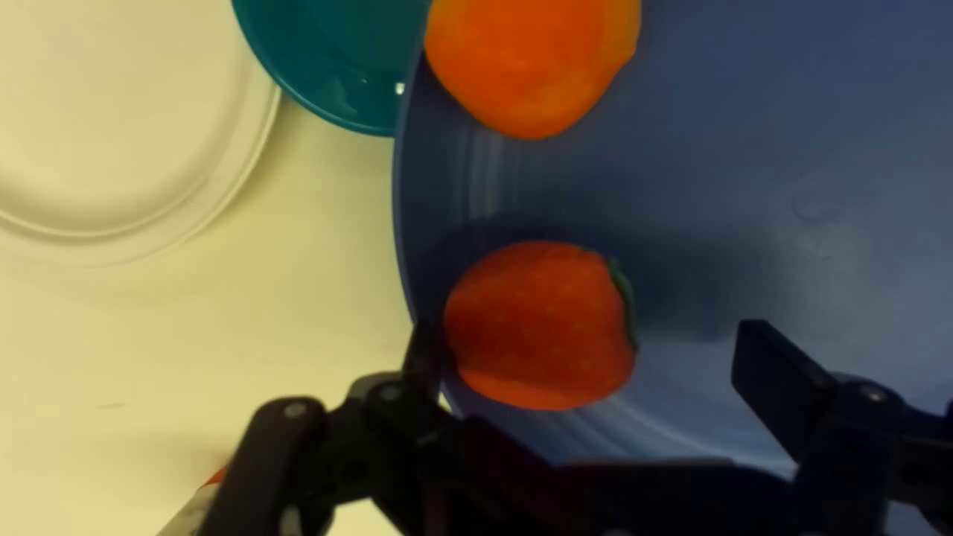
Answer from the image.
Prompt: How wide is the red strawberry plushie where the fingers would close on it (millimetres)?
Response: 51 mm

